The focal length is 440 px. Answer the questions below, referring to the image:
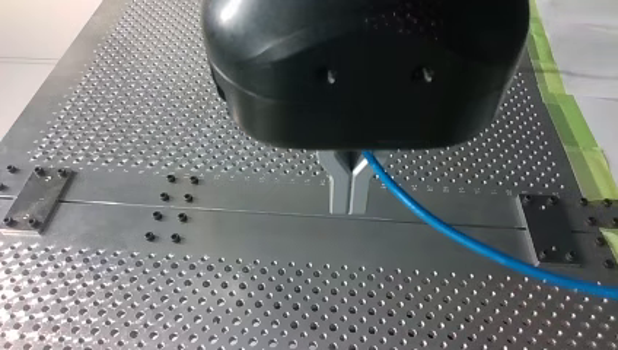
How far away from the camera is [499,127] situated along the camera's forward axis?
2.127ft

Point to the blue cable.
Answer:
(467,236)

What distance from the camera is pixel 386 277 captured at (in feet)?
1.609

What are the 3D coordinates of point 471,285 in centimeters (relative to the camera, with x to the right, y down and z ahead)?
(17.2, 10.5, 48.7)

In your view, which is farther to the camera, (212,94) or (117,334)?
(212,94)

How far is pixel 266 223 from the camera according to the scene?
53.4cm

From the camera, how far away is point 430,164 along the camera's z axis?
602 millimetres

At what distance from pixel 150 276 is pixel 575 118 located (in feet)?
2.059

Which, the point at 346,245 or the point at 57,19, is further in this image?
the point at 57,19

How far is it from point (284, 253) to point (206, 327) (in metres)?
0.116

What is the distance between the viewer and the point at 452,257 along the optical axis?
1.667 ft

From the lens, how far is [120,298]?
1.544ft

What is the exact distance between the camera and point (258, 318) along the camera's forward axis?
45.8cm

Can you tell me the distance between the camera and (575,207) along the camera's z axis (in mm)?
556

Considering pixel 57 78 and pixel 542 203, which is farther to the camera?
pixel 57 78

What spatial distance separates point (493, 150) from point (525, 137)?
0.194 ft

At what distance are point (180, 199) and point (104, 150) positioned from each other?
0.145m

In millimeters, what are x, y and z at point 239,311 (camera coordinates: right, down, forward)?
(-78, 128, 463)
